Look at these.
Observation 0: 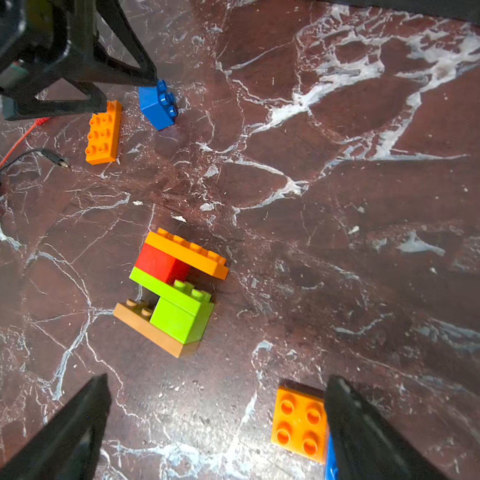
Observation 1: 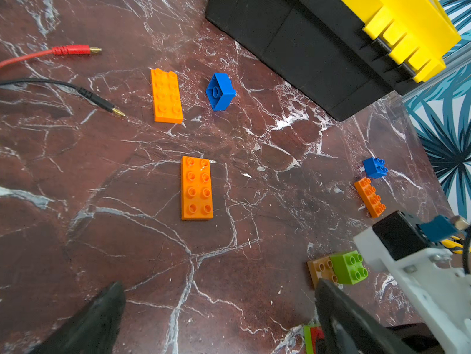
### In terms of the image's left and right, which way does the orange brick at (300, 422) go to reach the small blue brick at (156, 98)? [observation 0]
left

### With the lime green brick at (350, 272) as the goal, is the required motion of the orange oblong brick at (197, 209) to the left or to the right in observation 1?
right

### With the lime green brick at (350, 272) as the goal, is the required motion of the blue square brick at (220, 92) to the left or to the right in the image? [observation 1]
right

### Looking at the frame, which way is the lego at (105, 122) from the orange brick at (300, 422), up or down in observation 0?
up

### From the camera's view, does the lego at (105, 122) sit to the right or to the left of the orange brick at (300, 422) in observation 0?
left

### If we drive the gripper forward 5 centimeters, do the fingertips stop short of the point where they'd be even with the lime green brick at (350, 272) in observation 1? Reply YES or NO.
YES

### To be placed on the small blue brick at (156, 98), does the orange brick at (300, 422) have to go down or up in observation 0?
up

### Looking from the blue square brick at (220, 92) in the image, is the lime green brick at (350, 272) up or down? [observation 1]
down

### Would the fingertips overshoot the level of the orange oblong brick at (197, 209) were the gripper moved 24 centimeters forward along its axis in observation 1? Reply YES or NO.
YES

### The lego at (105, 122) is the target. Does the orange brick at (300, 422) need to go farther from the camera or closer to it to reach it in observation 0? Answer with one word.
farther

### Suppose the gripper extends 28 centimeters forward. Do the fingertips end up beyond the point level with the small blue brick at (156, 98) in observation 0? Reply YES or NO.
YES

